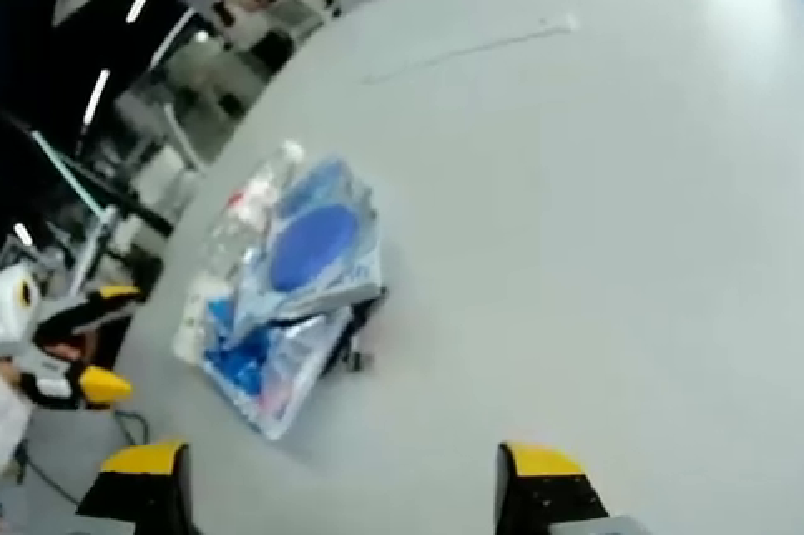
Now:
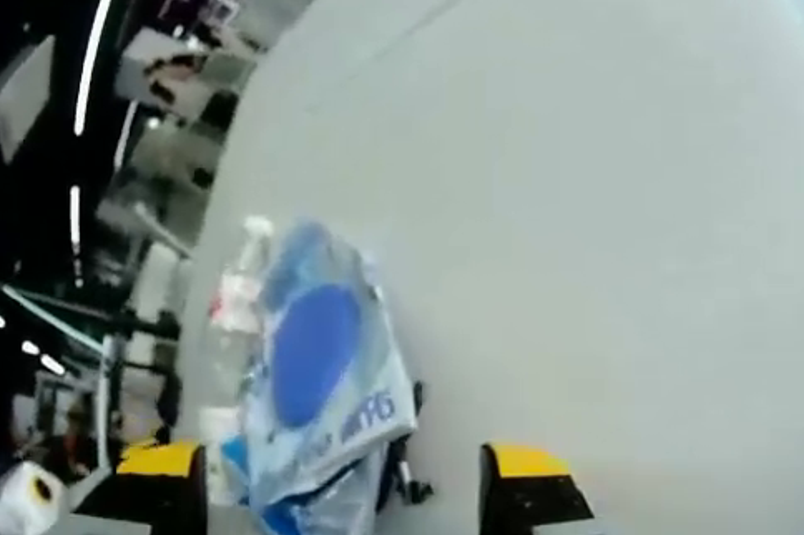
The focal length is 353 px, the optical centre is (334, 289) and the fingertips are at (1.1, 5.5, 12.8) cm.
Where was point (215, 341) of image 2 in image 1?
[225, 227]
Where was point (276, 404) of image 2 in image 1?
[271, 273]
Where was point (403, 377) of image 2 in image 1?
[377, 268]
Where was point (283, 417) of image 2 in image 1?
[274, 283]
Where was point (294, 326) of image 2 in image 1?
[300, 228]
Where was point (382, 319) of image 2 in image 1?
[377, 229]
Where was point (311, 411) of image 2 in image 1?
[299, 281]
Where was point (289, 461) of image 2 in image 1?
[274, 306]
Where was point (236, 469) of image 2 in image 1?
[217, 324]
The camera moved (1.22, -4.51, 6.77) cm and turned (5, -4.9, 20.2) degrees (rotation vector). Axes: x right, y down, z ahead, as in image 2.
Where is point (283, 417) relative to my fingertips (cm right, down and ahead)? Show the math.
Same point in image 1: (274, 283)
Lens distortion: too large to triangulate
Depth by eye ≈ 19.3 cm
Right of the camera ≈ -3.0 cm
Down from the camera ≈ 7.4 cm
From the fingertips = (right, down, depth) - fingertips = (-3.0, 7.4, 19.3) - (1.1, 5.5, 12.8) = (-4.1, 1.9, 6.5) cm
Between the fingers? no
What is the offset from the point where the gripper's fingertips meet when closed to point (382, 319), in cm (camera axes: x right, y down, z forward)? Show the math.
Same point in image 1: (377, 229)
Lens distortion: small
With the camera's turn undone = (377, 229) rotated by (-5, 4.9, -20.2) degrees = (389, 243)
Parallax in y = 243 - 319 = -76 px
Pixels from centre = 243 - 289 = -46 px
Depth = (focal length × move down - pixels from centre × move ahead) / parallax = (353 × (-4.51) - (-46) × 6.77) / (-76) = (-1592.03 - (-311.42)) / (-76) = -1280.61 / (-76) = 16.9 cm
Right of the camera = (x - centre x) × depth / focal length = (382 - 334) × 16.9 / 353 = 2.3 cm
Down from the camera = (y - centre y) × depth / focal length = (319 - 289) × 16.9 / 353 = 1.4 cm
From the fingertips = (right, down, depth) - fingertips = (2.3, 1.4, 16.9) - (1.1, 5.5, 12.8) = (1.2, -4.1, 4.1) cm
Between the fingers? no
